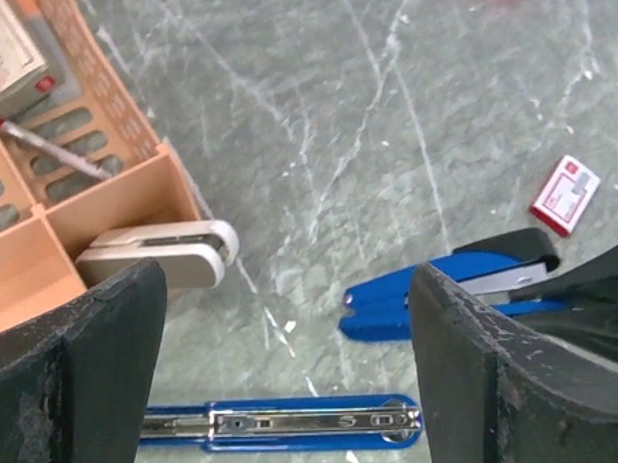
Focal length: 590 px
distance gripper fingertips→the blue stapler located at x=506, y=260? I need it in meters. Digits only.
0.269
